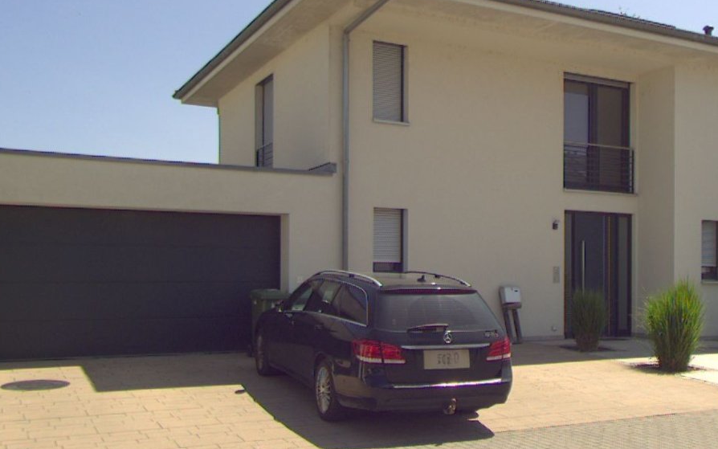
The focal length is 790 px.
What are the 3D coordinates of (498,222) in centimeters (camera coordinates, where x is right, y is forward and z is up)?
(269, 1514, 4)

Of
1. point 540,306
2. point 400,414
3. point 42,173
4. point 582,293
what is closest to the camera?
point 400,414

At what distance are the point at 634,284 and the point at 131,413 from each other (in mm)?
11638

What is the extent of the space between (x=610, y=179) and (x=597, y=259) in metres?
2.03

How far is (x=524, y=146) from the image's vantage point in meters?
15.5

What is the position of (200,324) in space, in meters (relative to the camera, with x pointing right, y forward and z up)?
(-2.60, 13.06, -1.58)

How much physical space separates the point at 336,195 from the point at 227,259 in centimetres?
213

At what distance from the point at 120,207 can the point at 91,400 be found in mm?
4267

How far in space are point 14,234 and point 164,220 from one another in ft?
7.12

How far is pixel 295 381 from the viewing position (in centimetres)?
1035

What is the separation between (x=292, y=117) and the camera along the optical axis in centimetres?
1509

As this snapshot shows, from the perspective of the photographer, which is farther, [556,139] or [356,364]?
[556,139]

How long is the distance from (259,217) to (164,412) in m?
5.64

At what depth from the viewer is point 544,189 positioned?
1568 centimetres

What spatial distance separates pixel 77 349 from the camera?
12231 mm

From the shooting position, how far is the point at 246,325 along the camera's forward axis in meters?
13.3

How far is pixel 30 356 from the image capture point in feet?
39.2

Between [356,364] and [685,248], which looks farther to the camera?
[685,248]

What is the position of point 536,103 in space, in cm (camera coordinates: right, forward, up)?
(352, 1570, 231)

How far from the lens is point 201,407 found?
8.77 meters

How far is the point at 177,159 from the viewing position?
41.3 ft

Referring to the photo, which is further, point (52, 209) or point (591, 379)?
point (52, 209)

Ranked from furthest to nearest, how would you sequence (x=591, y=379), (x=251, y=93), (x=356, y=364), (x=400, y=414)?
(x=251, y=93), (x=591, y=379), (x=400, y=414), (x=356, y=364)
